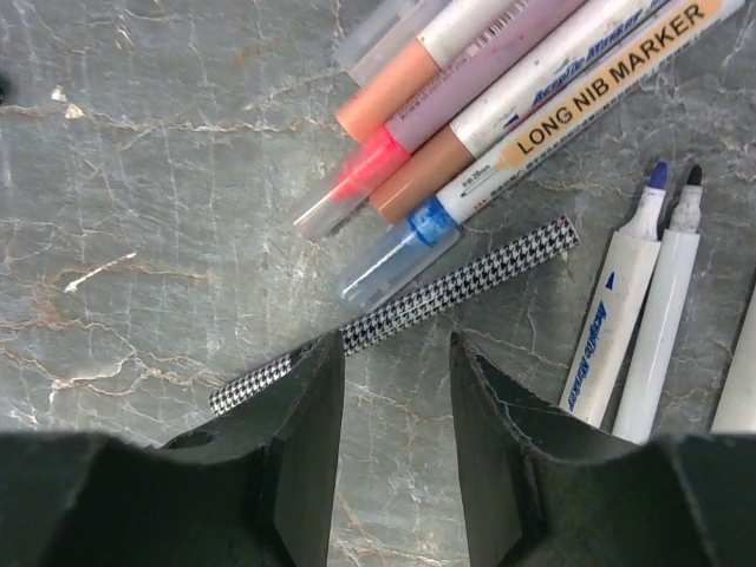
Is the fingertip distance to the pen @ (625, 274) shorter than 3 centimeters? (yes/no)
No.

